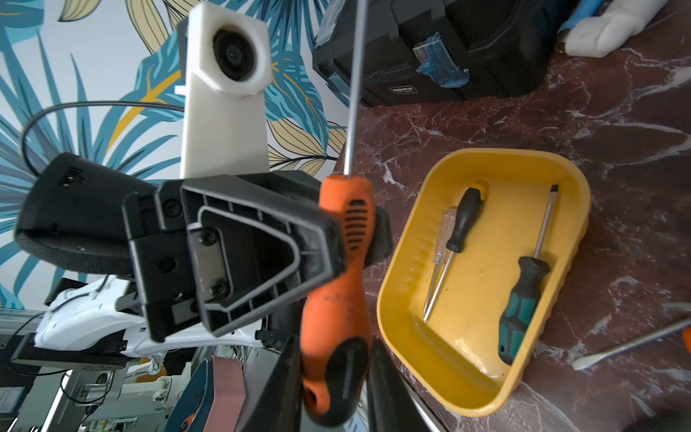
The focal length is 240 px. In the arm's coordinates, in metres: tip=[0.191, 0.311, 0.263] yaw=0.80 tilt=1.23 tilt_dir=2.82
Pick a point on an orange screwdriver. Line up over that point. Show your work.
Orange screwdriver: pixel (337, 326)
Where the gripper would land: (521, 365)
Gap right in the image ≈ 0.021 m (as if seen from straight overhead; perspective puts the point's pixel left of the landing spot)
Gap up in the image ≈ 0.005 m
Image right, in the arm's axes = (cos(yaw), sin(yaw)) = (cos(0.80), sin(0.80)) = (0.697, 0.717)
Image up, in the arm's axes = (-sin(yaw), cos(yaw)) = (-0.717, 0.697)
Move = gap right × image right + gap up × image up = 0.021 × (0.697, 0.717) + 0.005 × (-0.717, 0.697) = (0.011, 0.019) m
Goal = tip + move = (0.191, 0.311) + (0.011, 0.019) = (0.202, 0.330) m
Distance to move = √(0.011² + 0.019²) = 0.022 m
Lined up before moving (within 0.02 m)? 0.022 ≥ 0.02, so no
